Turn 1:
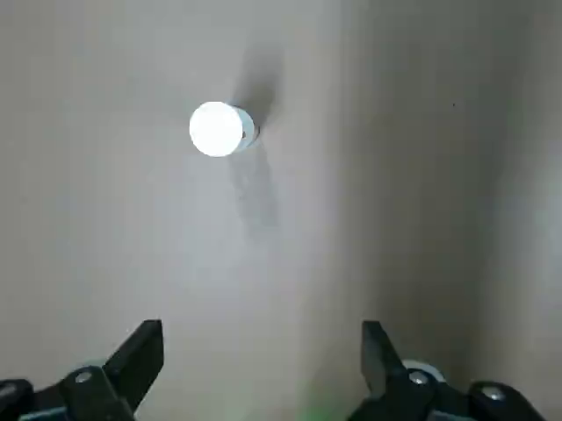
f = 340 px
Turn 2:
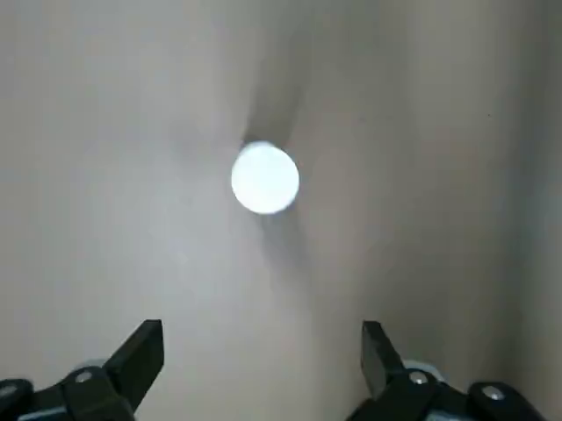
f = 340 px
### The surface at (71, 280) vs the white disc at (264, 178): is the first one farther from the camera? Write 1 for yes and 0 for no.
1

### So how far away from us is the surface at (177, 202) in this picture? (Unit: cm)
Maybe 47.3 centimetres.

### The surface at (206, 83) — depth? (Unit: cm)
Depth: 44.1 centimetres.

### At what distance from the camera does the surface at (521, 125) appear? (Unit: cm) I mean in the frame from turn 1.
It's about 53.4 centimetres away.

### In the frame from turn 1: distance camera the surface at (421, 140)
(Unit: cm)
Looks like 54.4 centimetres.

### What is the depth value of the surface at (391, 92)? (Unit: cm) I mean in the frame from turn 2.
46.7 centimetres from the camera.

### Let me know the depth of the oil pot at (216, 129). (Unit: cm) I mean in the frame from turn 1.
37.8 centimetres.

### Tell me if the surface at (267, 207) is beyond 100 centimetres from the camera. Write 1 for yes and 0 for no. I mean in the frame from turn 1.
0

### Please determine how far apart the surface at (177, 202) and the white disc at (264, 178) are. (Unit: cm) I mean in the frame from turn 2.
Close to 21.6 centimetres.

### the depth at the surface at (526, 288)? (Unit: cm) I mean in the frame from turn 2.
Looks like 56.7 centimetres.

